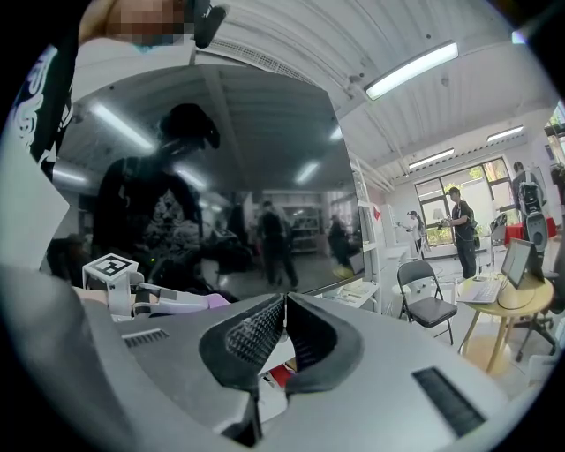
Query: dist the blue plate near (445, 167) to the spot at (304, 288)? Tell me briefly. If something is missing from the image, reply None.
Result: None
